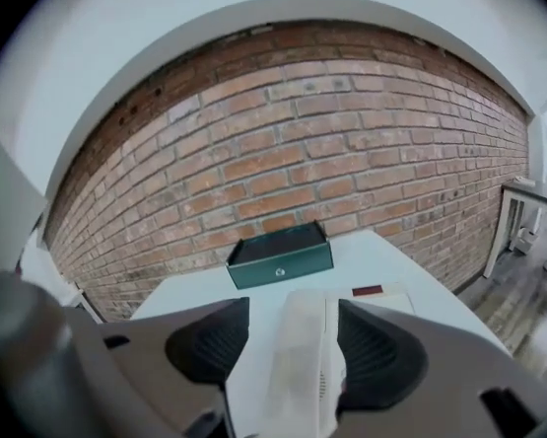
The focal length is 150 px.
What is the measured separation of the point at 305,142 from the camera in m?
0.38

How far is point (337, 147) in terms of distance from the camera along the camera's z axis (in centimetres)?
38.0

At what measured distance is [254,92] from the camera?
0.35 m

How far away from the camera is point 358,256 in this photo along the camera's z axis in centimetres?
33.0

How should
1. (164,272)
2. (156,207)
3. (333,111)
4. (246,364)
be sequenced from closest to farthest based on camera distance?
1. (246,364)
2. (333,111)
3. (156,207)
4. (164,272)

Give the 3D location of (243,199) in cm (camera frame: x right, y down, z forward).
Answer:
(-8.7, -5.7, 43.9)

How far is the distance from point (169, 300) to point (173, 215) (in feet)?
0.91

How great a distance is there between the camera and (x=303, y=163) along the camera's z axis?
0.40 metres

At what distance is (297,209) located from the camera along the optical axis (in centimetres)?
43.8

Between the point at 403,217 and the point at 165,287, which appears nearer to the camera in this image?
the point at 403,217

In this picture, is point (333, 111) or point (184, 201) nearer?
point (333, 111)

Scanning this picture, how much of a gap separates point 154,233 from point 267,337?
0.55m

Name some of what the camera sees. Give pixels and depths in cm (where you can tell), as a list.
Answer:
- brick wall (298, 144): 38.6 cm
- white telephone handset (303, 391)
- dark green box (280, 255): 32.2 cm

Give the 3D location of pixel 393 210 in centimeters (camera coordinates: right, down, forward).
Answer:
(40.6, -3.4, 41.4)

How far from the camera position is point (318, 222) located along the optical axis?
1.452ft

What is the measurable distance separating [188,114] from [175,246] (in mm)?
438

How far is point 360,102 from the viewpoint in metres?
0.33

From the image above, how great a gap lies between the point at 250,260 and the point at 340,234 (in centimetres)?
29.5
